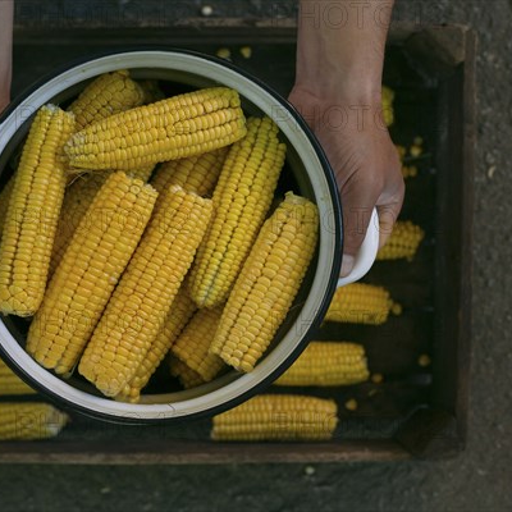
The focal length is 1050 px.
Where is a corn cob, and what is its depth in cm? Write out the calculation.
Position in the image: (32, 215)
Edges: (12, 312), (53, 105)
Size in the image = sqrt((53 - 12)^2 + (312 - 105)^2) = 211 px
True size ≈ 16.2 cm
Distance from the camera = focal length * true size / size in the image = 1050 * 16.2 / 211 = 80.6 cm
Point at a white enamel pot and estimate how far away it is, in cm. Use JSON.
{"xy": [16, 329], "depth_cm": 81.8}
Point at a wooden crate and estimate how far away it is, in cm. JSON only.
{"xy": [39, 50], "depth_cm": 106.8}
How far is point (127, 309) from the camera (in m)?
0.805
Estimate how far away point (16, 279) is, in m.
0.796
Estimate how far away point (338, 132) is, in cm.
86.5
